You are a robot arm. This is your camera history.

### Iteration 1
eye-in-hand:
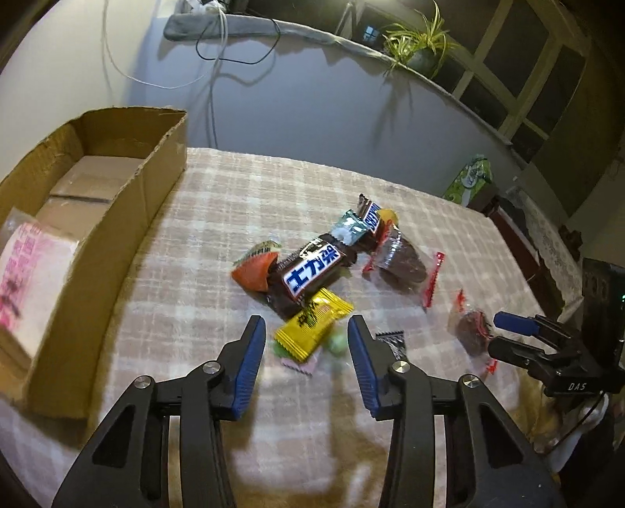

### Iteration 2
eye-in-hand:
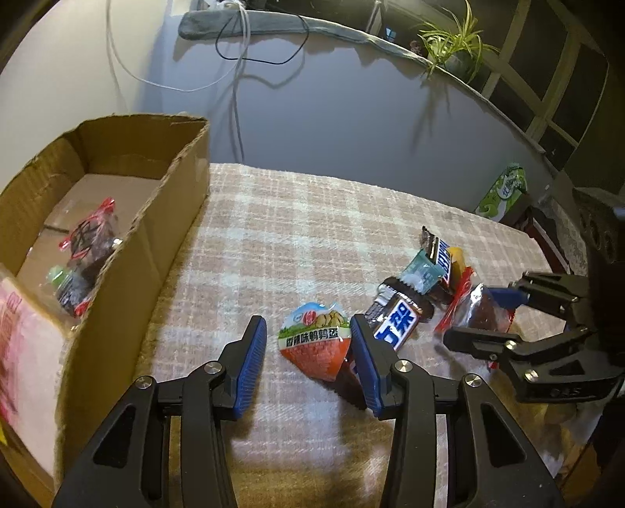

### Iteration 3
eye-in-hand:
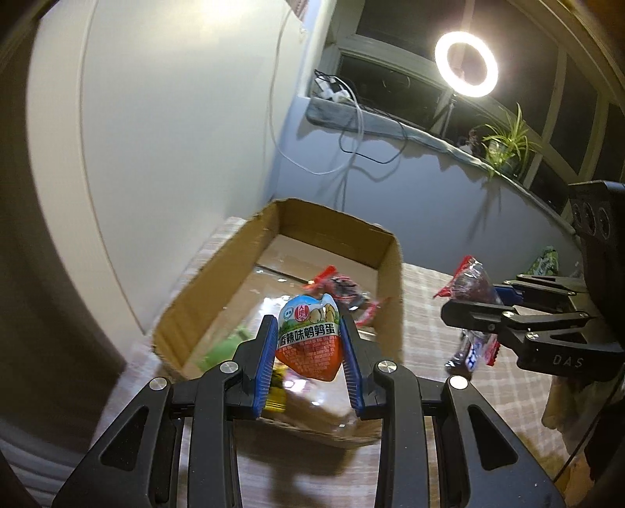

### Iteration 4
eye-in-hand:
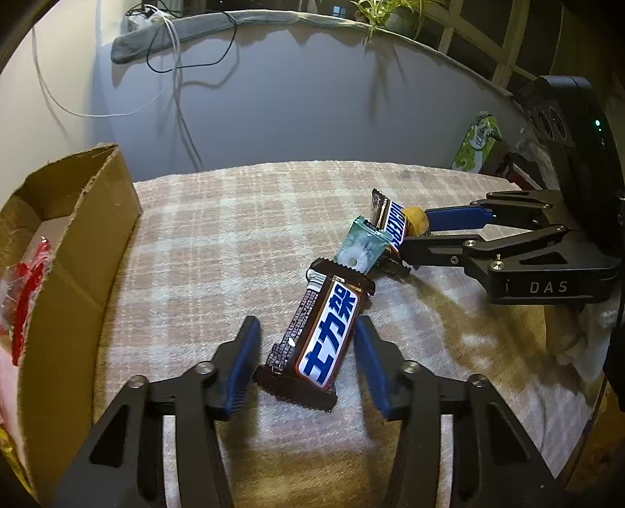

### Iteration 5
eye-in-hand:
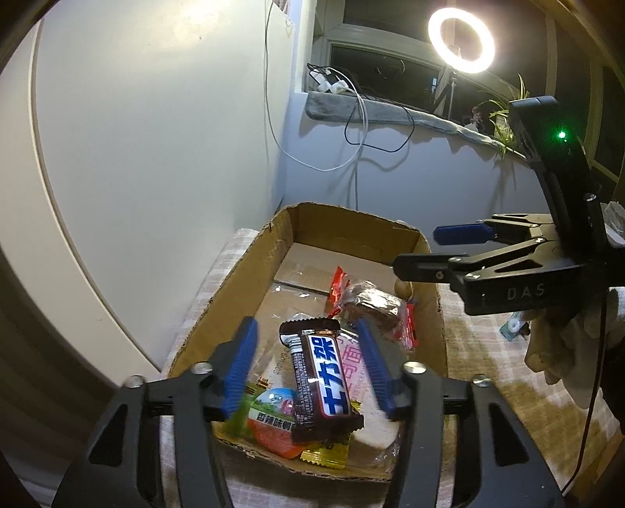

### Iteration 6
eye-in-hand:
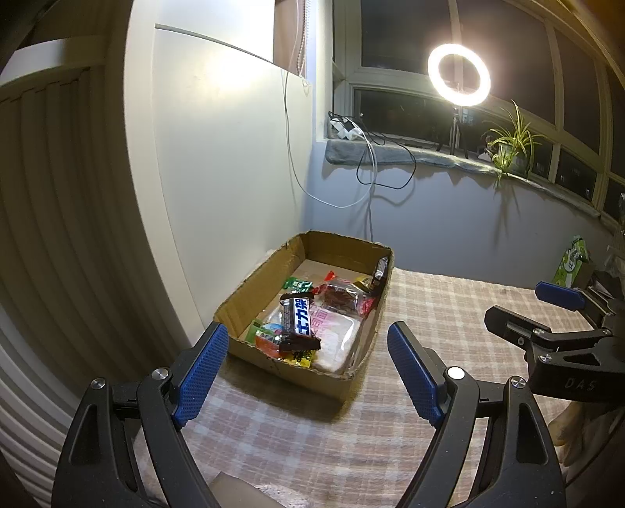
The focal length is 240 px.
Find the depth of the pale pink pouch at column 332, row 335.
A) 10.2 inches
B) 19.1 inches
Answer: A)
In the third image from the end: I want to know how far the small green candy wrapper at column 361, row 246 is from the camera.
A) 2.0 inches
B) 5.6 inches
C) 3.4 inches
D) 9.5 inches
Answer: B)
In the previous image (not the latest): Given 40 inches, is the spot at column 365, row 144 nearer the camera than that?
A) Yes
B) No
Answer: A)
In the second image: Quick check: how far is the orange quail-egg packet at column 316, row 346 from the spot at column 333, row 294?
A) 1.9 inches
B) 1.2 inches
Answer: A)
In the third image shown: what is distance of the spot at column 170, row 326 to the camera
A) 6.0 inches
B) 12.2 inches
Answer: A)
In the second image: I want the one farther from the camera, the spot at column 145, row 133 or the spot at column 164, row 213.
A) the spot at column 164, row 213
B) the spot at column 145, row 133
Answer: B)
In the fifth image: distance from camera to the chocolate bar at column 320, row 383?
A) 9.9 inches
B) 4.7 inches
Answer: B)
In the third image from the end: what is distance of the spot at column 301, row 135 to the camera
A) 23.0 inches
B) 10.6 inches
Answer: A)
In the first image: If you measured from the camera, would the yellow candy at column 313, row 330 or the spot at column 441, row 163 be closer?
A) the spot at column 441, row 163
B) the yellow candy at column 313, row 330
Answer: B)
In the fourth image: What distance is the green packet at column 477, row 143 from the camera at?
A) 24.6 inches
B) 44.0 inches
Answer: A)
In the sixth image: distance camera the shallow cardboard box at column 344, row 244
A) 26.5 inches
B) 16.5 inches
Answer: B)
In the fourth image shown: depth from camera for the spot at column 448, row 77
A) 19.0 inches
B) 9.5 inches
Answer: A)
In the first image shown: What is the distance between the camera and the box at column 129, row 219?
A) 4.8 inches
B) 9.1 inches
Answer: A)
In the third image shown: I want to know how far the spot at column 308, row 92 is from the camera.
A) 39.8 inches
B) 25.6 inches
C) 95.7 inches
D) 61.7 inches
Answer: B)
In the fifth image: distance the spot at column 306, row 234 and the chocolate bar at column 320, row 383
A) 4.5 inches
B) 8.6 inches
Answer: B)
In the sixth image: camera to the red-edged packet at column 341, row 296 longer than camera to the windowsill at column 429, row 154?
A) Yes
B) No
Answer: B)
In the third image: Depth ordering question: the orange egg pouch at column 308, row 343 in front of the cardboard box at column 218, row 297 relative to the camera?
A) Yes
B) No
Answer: A)
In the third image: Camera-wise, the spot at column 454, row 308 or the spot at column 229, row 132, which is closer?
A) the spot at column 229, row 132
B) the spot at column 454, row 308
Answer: B)
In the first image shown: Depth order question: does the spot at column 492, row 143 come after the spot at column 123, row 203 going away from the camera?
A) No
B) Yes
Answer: B)
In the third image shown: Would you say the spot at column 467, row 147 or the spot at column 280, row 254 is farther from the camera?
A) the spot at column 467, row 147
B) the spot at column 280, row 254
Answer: A)
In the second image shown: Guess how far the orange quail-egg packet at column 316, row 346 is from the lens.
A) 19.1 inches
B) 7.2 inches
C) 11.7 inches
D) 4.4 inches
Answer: D)
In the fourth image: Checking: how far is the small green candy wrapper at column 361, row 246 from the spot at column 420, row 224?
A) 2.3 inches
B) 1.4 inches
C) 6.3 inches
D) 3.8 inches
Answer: A)
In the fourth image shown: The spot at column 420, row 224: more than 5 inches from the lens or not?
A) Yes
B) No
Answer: A)
